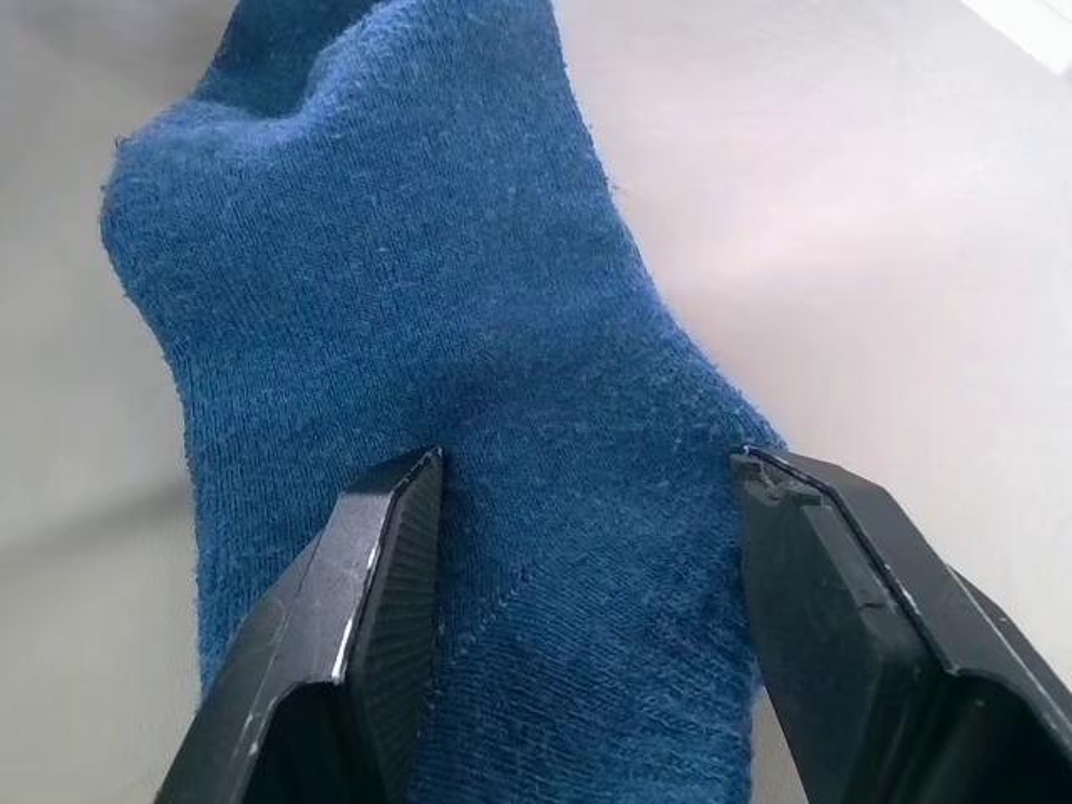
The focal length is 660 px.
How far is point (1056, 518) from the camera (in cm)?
12.3
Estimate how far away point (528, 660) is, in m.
0.088
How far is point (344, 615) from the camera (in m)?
0.063
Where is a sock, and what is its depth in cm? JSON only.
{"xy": [374, 252], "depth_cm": 10.6}
